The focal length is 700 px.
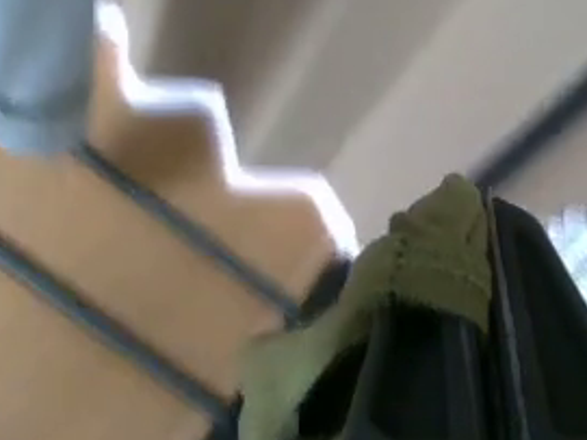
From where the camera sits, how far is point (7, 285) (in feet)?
2.588

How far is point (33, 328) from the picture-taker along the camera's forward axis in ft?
2.555

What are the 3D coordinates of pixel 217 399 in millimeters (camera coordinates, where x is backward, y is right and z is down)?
(-812, -82, 205)

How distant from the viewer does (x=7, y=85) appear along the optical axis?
1.912 ft

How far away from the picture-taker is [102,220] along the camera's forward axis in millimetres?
851

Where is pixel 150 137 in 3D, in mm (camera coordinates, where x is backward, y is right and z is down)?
(-915, -171, -100)

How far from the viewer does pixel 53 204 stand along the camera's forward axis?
0.843 metres

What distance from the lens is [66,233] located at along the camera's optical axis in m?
0.832

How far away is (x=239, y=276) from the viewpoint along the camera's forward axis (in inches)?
34.52

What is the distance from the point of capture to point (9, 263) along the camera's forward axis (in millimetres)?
794

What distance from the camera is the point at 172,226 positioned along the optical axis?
87.3 cm
